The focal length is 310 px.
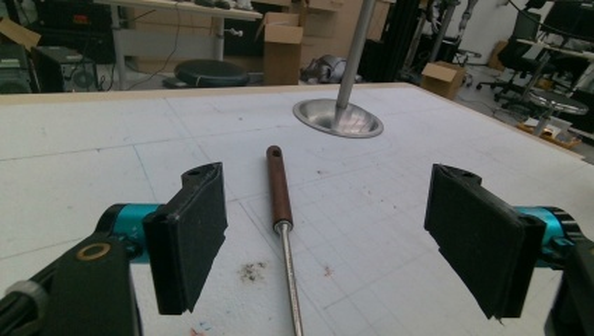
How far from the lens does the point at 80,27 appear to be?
2244 millimetres

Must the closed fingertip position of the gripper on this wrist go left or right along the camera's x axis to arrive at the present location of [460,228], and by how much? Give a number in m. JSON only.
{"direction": "right", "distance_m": 0.037}

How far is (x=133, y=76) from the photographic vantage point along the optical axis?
2130 mm

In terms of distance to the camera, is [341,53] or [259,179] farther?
[341,53]

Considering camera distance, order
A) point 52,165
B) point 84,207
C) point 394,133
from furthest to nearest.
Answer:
point 394,133 > point 52,165 > point 84,207

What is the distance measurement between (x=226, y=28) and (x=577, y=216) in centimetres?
242.8

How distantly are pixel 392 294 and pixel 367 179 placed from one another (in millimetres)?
152

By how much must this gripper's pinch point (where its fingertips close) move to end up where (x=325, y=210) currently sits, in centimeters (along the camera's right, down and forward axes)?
(1.7, 3.3, 17.5)

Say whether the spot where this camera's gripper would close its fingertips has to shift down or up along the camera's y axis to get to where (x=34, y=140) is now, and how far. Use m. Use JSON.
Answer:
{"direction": "up", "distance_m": 0.035}

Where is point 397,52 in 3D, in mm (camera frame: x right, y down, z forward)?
(938, -1086, 2847)

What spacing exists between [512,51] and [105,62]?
3996 mm

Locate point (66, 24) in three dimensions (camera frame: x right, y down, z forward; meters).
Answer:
(-1.710, -1.065, 2.235)

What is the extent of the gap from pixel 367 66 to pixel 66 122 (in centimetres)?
308.3

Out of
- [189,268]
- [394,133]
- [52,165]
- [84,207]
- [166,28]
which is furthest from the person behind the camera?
[166,28]

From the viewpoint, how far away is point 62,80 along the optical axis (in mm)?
1373

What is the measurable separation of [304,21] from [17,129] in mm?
2726

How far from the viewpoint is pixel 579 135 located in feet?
8.403

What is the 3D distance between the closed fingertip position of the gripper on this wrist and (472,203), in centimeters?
5.0

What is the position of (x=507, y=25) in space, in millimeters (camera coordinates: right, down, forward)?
(2548, -1721, 3648)

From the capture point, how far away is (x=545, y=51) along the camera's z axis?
3.180 meters

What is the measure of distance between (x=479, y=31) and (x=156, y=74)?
3.748m

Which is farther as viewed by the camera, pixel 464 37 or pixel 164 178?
pixel 464 37

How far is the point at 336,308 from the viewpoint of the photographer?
7.97 inches

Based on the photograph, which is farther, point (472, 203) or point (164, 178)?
point (164, 178)

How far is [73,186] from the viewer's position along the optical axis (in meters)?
0.260

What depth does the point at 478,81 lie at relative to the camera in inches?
140.54

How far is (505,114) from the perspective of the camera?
9.657 ft
